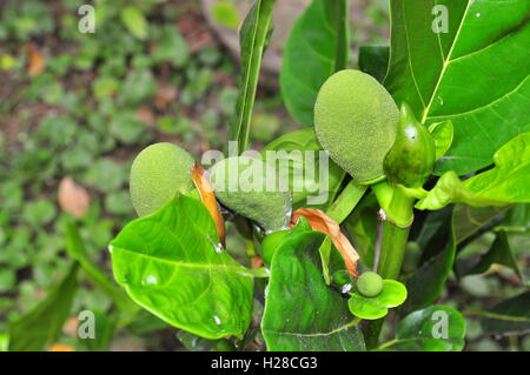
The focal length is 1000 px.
### Does the green stem seen at (391, 246) measure less than 3 centimeters from side to side? Answer in JSON.
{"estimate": true}

### teleop here, will the green fruit seen at (356, 124) fit between the pads at 8.2 centimeters open? Answer in JSON.
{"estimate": true}

### How far would I have to move to get from the large glossy leaf seen at (184, 270) to the green fruit seen at (356, 124) in a straight line (cm)? Answer in JSON.
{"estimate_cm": 11}

